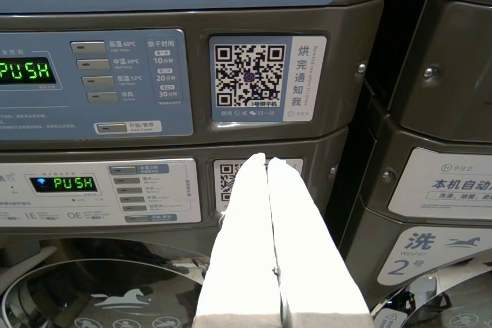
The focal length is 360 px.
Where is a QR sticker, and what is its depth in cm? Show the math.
Pixel: (260, 77)
Opposite edges: (210, 78), (319, 78)
Size in the image = 319 − 210 = 109 px
True size ≈ 9.9 cm
Distance from the camera = focal length × true size ÷ size in the image = 360 × 9.9 ÷ 109 = 32.7 cm
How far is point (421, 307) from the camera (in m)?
0.653
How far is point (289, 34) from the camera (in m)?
0.294
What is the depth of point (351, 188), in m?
0.509
